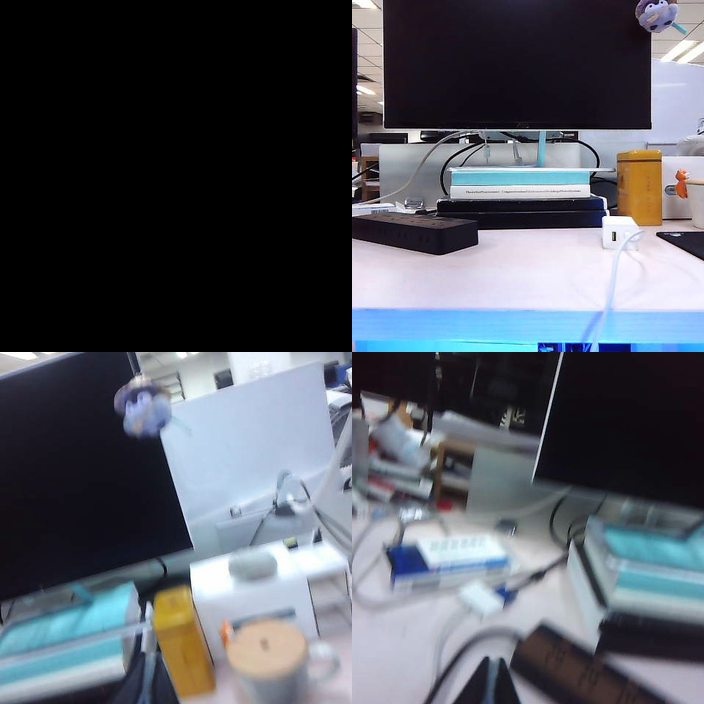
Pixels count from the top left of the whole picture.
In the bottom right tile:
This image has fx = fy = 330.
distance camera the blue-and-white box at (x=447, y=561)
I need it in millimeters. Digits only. 526
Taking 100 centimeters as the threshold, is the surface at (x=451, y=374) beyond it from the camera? No.
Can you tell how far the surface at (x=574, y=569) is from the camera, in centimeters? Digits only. 58.2
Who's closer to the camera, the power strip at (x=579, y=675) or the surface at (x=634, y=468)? power strip at (x=579, y=675)
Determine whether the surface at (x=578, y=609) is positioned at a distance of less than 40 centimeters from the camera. No.
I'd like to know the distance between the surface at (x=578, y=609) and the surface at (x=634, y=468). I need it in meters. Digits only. 0.230
